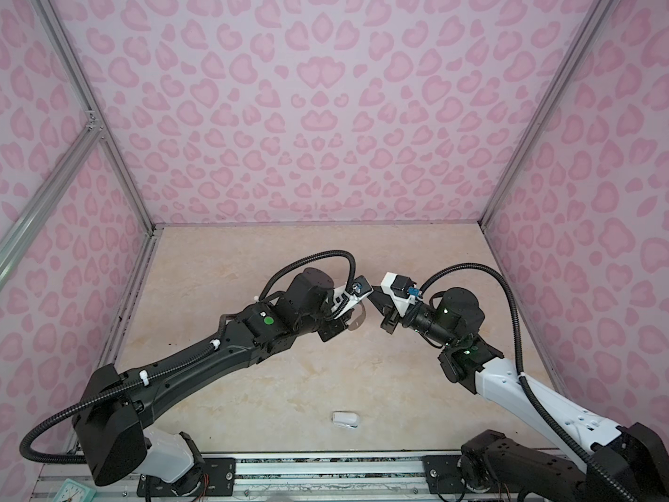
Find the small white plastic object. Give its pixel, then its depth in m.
(342, 418), 0.810 m
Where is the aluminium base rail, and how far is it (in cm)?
(517, 480), 58.1 cm
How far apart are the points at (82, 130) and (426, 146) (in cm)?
93.7
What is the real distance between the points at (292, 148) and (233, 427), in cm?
76.4
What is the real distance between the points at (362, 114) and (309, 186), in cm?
28.2
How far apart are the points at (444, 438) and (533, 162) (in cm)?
79.6
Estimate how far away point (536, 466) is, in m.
0.541
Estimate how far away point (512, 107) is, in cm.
94.7
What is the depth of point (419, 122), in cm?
97.6
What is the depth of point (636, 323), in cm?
72.7
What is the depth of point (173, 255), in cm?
116.1
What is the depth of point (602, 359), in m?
0.813
